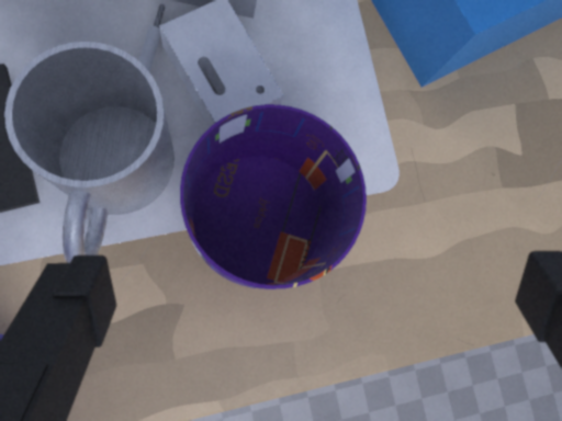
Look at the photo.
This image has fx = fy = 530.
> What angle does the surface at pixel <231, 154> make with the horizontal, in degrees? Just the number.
87
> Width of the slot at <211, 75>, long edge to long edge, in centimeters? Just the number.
0.8
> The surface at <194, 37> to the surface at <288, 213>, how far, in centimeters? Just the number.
12.3
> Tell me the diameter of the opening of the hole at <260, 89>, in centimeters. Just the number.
0.6
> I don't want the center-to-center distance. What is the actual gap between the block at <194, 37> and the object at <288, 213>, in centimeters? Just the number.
1.4
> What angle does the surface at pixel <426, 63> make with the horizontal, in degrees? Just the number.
90
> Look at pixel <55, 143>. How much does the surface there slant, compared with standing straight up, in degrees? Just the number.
0
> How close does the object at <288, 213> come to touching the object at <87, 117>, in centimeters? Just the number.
1.6
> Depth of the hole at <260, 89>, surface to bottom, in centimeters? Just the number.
0.9
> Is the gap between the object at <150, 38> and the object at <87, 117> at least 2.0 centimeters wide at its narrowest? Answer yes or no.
No.
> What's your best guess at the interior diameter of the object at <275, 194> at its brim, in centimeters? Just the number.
8.7
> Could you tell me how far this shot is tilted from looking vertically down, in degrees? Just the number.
12
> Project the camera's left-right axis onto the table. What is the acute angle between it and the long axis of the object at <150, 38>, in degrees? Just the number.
77
